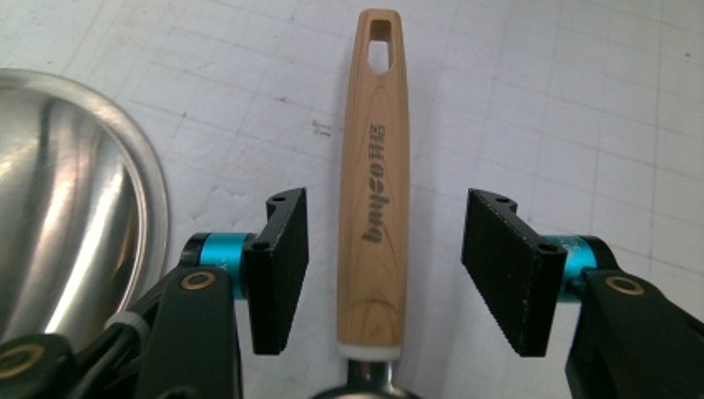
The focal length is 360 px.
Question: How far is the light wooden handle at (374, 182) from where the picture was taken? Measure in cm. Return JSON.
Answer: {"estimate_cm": 11.7}

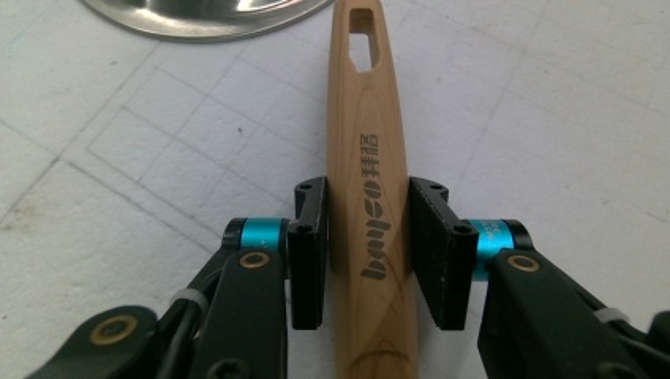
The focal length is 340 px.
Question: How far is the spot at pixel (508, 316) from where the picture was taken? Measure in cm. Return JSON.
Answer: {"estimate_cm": 6.1}

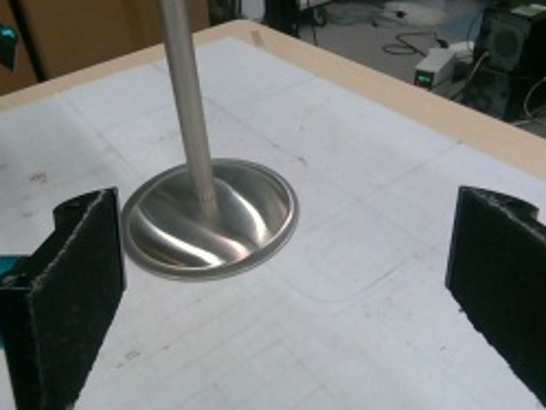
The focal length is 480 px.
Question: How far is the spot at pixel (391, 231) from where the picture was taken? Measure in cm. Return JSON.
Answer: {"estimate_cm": 36.5}

